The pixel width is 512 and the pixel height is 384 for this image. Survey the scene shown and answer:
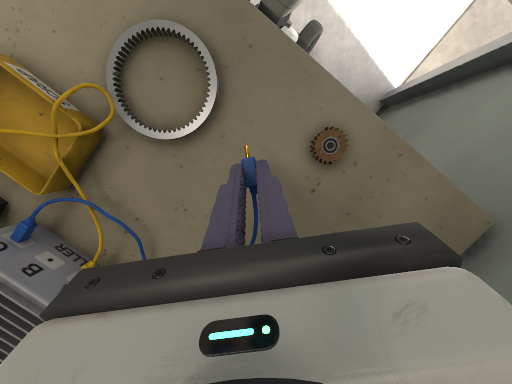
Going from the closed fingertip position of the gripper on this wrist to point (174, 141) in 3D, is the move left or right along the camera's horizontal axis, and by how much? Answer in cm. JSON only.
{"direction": "left", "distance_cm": 10.5}

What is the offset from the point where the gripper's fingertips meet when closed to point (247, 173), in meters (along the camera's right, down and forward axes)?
(-0.003, 0.001, -0.008)

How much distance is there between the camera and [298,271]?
0.065 meters

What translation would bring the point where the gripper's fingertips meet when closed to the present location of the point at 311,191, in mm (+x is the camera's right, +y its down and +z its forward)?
(82, 17, 88)

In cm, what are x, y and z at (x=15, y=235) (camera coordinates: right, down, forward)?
(-29.8, 5.4, 26.5)

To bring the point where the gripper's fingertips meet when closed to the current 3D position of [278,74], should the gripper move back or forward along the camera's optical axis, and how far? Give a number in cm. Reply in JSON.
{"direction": "forward", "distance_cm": 6.3}

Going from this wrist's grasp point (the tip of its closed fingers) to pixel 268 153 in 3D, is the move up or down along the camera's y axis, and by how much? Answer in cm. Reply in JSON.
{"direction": "up", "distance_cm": 3.4}

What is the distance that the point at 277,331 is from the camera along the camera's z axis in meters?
0.049

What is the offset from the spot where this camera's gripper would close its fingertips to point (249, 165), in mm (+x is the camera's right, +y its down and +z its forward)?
(-1, -6, -9)

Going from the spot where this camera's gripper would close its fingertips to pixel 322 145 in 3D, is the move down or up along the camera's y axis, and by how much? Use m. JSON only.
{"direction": "up", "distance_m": 0.041}

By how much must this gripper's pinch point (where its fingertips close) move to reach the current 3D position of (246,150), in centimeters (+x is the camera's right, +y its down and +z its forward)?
(-0.4, -2.1, -0.7)

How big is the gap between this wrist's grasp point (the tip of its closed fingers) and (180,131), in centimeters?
12.6

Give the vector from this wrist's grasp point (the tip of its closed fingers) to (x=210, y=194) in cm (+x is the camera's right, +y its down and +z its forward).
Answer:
(-5.9, 2.2, 9.2)

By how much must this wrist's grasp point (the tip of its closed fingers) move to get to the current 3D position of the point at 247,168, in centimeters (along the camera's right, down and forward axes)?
(-0.3, -0.4, -0.9)

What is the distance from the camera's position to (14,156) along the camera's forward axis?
0.941ft

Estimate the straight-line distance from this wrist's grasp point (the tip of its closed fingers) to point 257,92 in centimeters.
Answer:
12.9

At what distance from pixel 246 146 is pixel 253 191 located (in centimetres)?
4.3

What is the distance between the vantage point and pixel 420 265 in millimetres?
61
